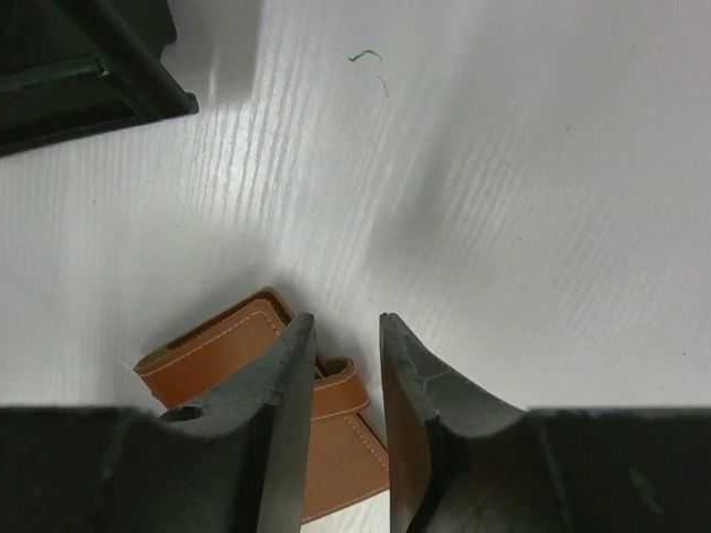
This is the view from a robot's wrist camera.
Input: From where this photo was taken, how far away is the spot at (304, 254) in cm? Format: JSON
Output: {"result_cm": 19.0}
Input: From where this photo was taken, how far away is the spot at (282, 204) in cm? Format: JSON
Output: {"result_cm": 18.3}
Input: From where this photo was taken, how far away is the spot at (564, 142) in cm? Format: JSON
Output: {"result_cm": 16.5}
Input: From where this photo was taken, how far away is the spot at (104, 30) in cm? Format: JSON
Output: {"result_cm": 11.4}
Input: From where this photo was taken, how far away is the spot at (456, 259) in cm? Format: JSON
Output: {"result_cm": 18.4}
Input: From where this photo was taken, how far away is the spot at (16, 379) in cm? Format: JSON
Output: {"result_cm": 22.9}
Input: How far away from the viewer does the spot at (172, 278) sit in cm? Format: JSON
Output: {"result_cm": 19.9}
